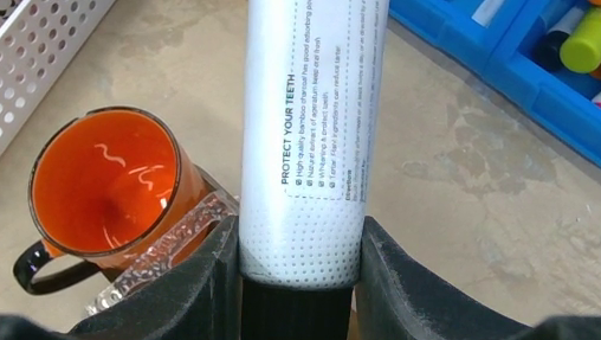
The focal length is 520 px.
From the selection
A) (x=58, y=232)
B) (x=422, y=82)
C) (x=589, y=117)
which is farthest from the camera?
(x=422, y=82)

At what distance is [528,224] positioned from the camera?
1.225ft

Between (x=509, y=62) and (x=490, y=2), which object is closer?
(x=509, y=62)

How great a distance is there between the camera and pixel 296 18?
4.79 inches

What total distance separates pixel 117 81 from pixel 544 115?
1.132ft

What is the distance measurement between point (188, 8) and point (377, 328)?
16.62 inches

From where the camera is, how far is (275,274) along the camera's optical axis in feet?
0.400

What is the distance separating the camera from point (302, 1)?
0.122m

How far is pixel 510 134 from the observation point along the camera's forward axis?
0.399 meters

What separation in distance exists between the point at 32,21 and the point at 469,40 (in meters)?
0.327

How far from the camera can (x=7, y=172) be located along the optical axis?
0.422 metres

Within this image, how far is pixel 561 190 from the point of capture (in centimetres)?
38.1

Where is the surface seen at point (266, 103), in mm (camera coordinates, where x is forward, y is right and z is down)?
(122, -8, -16)

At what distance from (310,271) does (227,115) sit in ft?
1.038

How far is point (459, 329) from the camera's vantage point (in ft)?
0.226

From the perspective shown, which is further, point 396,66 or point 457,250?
point 396,66

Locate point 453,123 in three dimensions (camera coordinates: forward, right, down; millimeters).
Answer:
(406, 122, -37)

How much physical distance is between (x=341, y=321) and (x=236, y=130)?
30.4 centimetres

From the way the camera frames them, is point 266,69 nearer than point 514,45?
Yes

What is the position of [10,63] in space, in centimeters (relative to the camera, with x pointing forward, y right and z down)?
(39.0, -22.1, -8.1)

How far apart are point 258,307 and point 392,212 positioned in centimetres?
27.1

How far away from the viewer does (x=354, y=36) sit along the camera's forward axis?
0.406 feet

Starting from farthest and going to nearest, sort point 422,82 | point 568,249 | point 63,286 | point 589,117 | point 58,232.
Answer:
point 422,82 > point 568,249 > point 589,117 > point 63,286 > point 58,232
